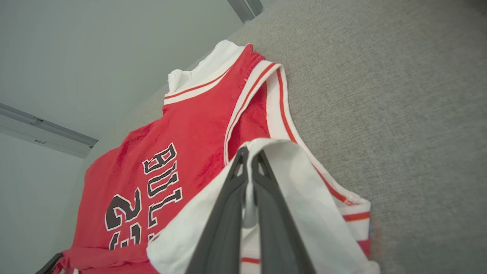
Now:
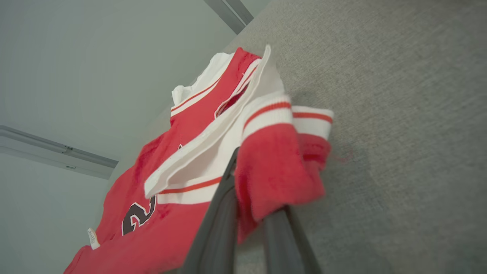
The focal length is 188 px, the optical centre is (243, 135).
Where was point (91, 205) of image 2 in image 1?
[63, 184]
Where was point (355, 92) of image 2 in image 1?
[403, 139]
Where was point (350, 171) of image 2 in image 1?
[390, 235]
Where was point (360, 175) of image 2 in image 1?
[402, 243]
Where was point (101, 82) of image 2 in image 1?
[79, 51]
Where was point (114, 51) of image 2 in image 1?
[98, 17]
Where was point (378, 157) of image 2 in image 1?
[426, 227]
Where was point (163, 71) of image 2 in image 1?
[153, 48]
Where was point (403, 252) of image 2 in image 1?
out of view
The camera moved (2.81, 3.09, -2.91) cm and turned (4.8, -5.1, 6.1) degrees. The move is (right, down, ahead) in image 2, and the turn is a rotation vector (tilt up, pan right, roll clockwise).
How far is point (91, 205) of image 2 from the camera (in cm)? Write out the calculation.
Match in image 1: (63, 184)
Lens distortion: too large to triangulate
Depth: about 85.5 cm
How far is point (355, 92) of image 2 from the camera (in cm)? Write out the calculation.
Match in image 1: (403, 139)
Lens distortion: small
With the camera's turn undone = (403, 139) rotated by (-4.8, 5.1, -6.1) degrees = (435, 136)
Disparity in x = 435 - 355 = 80 px
Pixels from centre = 435 - 243 = 192 px
Depth = (focal length * move right - pixels from centre * move ahead) / disparity = (188 * 2.81 - 192 * (-2.91)) / 80 = (528.28 - (-558.72)) / 80 = 1087 / 80 = 13.6 cm
